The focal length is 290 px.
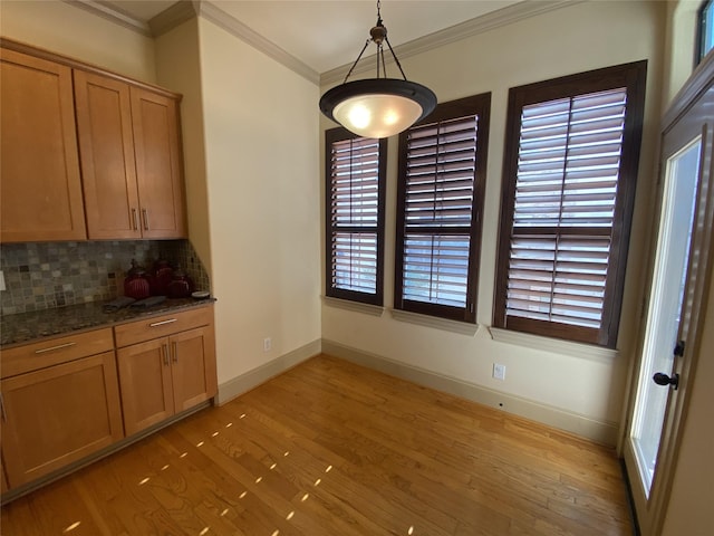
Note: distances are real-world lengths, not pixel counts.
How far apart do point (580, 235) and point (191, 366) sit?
295 centimetres

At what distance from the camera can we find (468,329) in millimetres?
2523

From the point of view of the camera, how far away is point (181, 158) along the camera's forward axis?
7.80 feet

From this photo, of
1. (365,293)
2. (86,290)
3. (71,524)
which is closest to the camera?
(71,524)

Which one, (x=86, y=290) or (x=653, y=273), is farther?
(x=86, y=290)

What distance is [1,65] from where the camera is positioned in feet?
5.11

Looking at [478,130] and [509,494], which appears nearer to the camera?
[509,494]

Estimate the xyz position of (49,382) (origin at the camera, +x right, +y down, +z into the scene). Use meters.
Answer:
(-1.70, 0.63, 1.63)

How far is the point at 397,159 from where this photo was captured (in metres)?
2.72

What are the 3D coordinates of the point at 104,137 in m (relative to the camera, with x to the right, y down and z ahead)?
(-1.67, -0.86, 1.95)

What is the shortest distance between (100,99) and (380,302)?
262cm

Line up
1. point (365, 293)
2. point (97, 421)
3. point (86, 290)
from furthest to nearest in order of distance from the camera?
1. point (365, 293)
2. point (86, 290)
3. point (97, 421)

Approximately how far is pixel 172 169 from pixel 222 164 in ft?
1.26

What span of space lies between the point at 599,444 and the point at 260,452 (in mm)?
2342

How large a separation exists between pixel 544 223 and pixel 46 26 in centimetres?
359

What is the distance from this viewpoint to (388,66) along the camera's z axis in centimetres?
272

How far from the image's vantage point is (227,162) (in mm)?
2381

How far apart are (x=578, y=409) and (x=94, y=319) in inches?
131

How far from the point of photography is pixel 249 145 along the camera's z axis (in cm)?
254

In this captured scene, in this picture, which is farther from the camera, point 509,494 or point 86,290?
point 86,290

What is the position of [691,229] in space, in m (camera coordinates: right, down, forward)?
(1.43, -0.16, 1.26)

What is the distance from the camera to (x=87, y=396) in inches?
69.6

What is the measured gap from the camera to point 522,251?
86.5 inches
